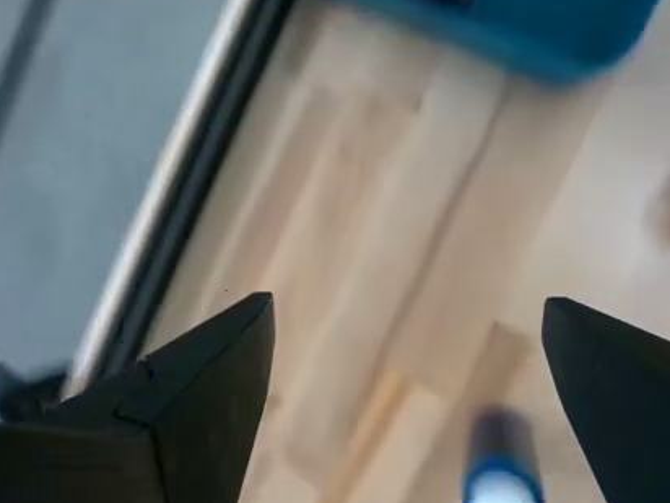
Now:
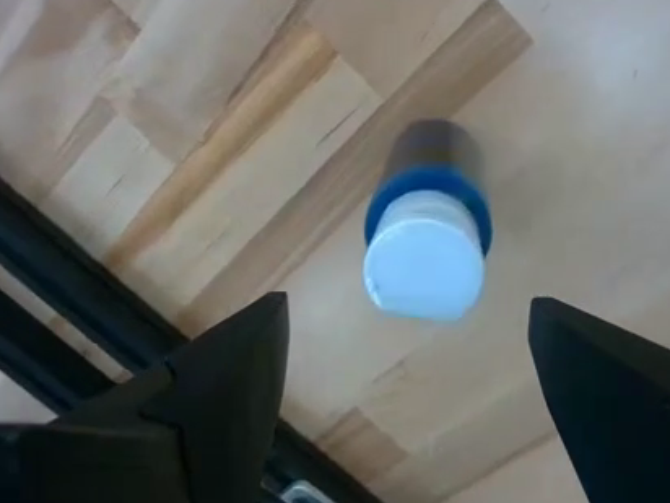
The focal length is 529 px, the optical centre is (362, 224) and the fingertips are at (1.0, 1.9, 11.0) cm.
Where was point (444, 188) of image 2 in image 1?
[504, 466]
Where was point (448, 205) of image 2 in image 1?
[509, 480]
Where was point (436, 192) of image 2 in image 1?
[500, 471]
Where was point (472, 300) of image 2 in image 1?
out of view
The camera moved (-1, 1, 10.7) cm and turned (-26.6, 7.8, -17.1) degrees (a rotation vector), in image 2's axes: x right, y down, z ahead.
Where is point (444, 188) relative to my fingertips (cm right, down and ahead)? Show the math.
Same point in image 1: (504, 466)
Lens distortion: small
Without the rotation = (504, 466) rotated by (26.6, -7.8, 17.1) degrees = (385, 223)
Shift in x = 385 − 444 = -59 px
Pixels from centre = 385 − 362 = 23 px
Depth = (focal length × move right − pixels from centre × move ahead) ÷ shift = (529 × (-1) − 23 × 10.7) ÷ (-59) = (-529 − 246.1) ÷ (-59) = -775.1 ÷ (-59) = 13.1 cm
Right of the camera = (x − centre x) × depth ÷ focal length = (444 − 362) × 13.1 ÷ 529 = 2.0 cm
Down from the camera = (y − centre y) × depth ÷ focal length = (188 − 224) × 13.1 ÷ 529 = -0.9 cm
From the fingertips = (right, down, depth) − fingertips = (2.0, -0.9, 13.1) − (1.0, 1.9, 11.0) = (1.0, -2.8, 2.1) cm
If I closed now, would that point be between the fingertips? no
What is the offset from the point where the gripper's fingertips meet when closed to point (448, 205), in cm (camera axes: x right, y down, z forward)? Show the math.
Same point in image 1: (509, 480)
Lens distortion: small
Without the rotation = (509, 480) rotated by (26.6, -7.8, 17.1) degrees = (385, 235)
Shift in x = 385 − 448 = -63 px
Pixels from centre = 385 − 362 = 23 px
Depth = (focal length × move right − pixels from centre × move ahead) ÷ shift = (529 × (-1) − 23 × 10.7) ÷ (-63) = (-529 − 246.1) ÷ (-63) = -775.1 ÷ (-63) = 12.3 cm
Right of the camera = (x − centre x) × depth ÷ focal length = (448 − 362) × 12.3 ÷ 529 = 2.0 cm
Down from the camera = (y − centre y) × depth ÷ focal length = (205 − 224) × 12.3 ÷ 529 = -0.4 cm
From the fingertips = (right, down, depth) − fingertips = (2.0, -0.4, 12.3) − (1.0, 1.9, 11.0) = (1.0, -2.3, 1.3) cm
If I closed now, would that point be between the fingertips? no
